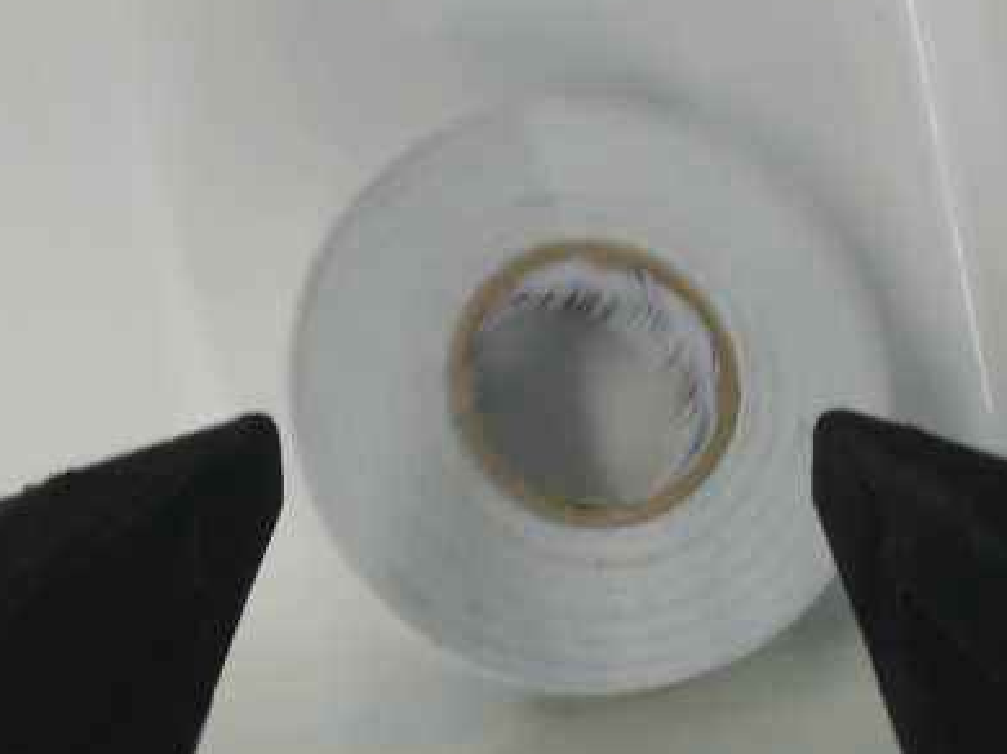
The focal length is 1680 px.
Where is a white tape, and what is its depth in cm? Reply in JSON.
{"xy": [388, 375], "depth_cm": 20.6}
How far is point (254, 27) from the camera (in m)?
0.23
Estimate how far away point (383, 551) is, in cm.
20.3
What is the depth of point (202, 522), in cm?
13.4
